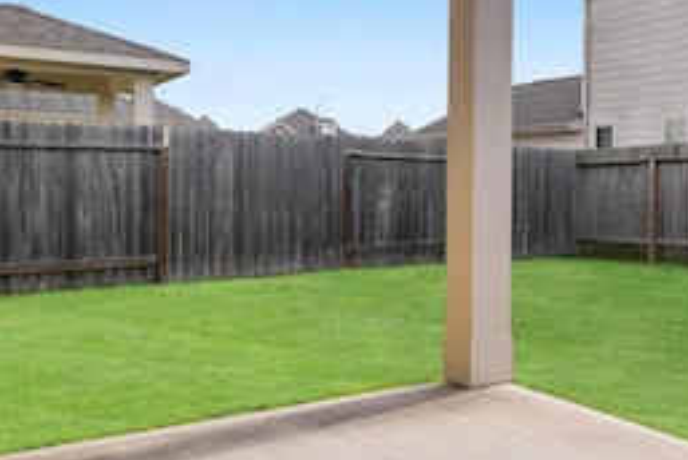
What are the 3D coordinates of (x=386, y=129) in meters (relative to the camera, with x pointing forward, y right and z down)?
(50.14, 2.99, -6.47)

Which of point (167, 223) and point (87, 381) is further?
point (167, 223)

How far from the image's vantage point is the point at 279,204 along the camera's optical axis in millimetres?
9558

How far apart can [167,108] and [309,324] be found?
31.6 meters

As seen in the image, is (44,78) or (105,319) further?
(44,78)

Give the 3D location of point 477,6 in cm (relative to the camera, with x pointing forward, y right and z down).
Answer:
(388, 69, -115)

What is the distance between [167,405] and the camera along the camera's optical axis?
13.9ft

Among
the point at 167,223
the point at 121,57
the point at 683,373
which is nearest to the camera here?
the point at 683,373

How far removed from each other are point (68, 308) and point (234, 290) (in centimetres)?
148

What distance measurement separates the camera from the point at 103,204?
888cm

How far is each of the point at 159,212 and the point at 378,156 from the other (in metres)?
2.63

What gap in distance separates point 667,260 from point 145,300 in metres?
6.25

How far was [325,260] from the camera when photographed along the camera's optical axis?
9.75 m

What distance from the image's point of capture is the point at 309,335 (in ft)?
19.5

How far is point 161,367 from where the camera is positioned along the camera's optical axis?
5.11m

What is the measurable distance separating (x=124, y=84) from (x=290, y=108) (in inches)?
1366

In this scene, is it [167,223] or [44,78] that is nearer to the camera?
[167,223]

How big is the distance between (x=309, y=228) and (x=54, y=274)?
8.65ft

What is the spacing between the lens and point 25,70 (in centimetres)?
1255

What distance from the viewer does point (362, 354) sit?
5.23 meters

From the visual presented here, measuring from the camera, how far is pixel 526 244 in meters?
10.7

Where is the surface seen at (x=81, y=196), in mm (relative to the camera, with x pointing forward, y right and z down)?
(8797, -2545, -371)

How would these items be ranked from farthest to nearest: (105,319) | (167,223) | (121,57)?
1. (121,57)
2. (167,223)
3. (105,319)
